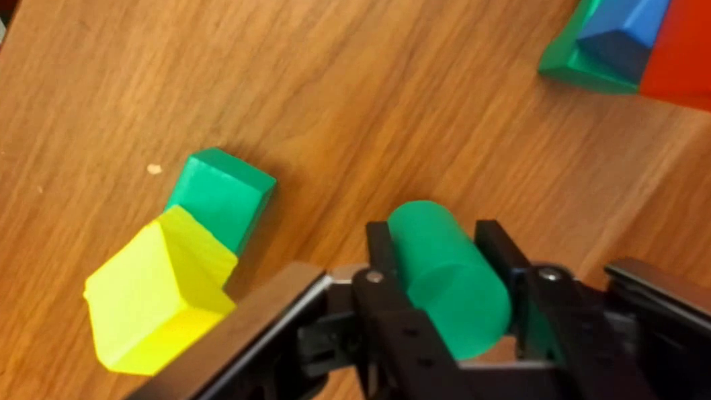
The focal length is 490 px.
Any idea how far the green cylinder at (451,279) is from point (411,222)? Straight line: 1.4 inches.
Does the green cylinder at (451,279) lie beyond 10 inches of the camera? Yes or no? no
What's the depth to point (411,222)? It's 6.5 inches away.
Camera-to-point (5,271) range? Depth: 8.1 inches.
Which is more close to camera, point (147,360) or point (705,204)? Point (147,360), I think.
